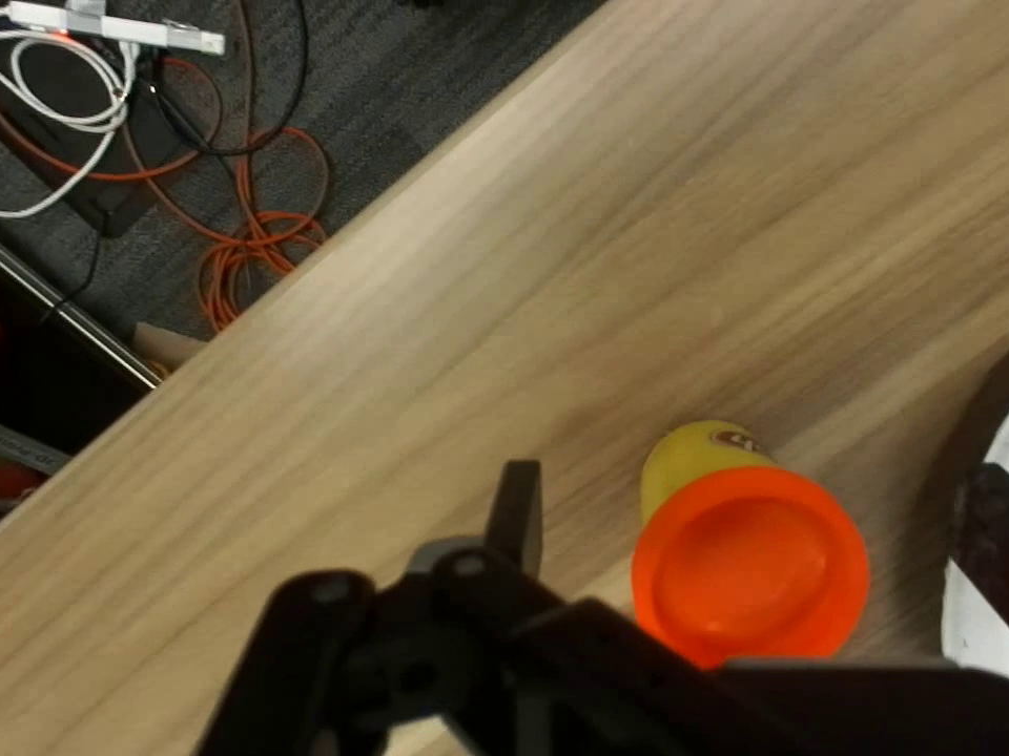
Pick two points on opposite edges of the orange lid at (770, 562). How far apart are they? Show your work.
True size ≈ 5.0 cm
Edge pixels: (632, 576), (865, 553)
Apparent size = √((865 - 632)² + (576 - 553)²) = 234 px
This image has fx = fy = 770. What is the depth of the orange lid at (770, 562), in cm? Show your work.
Distance = focal length × true size / apparent size = 770 × 5.0 / 234 = 16.5 cm
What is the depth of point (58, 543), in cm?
21.3
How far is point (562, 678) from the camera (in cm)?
8.6
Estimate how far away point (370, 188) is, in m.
1.191
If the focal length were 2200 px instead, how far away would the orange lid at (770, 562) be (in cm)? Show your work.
Distance = focal length × true size / apparent size = 2200 × 5.0 / 234 = 47.0 cm
